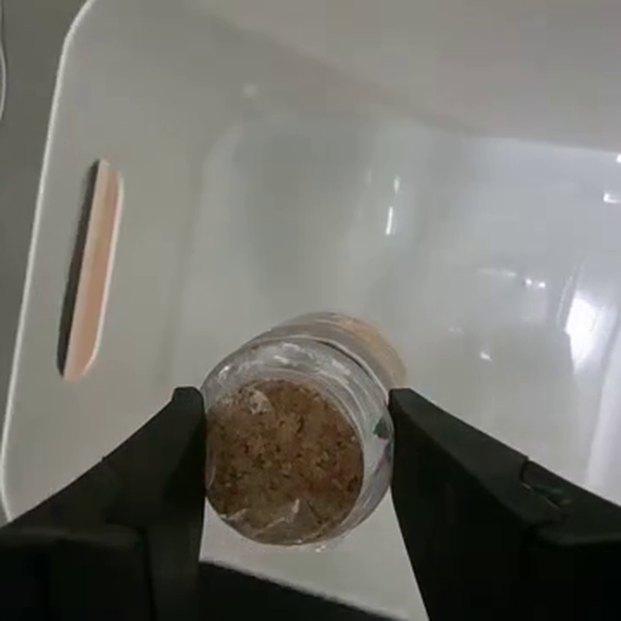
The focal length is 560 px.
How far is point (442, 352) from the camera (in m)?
0.18
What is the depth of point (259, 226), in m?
0.18
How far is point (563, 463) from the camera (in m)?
0.17
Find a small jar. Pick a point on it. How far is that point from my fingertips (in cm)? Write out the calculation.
Where the fingertips would meet: pixel (300, 414), depth ≈ 11.0 cm
Small jar: pixel (321, 368), depth ≈ 9.6 cm
Forward = object depth - fingertip depth = 9.6 - 11.0 = -1.4 cm
Right of the fingertips ≈ 0.2 cm
Down from the fingertips ≈ -1.0 cm
Total distance = √(forward² + right² + down²) = √((-1.4)² + 0.2² + (-1.0)²) = 1.7 cm
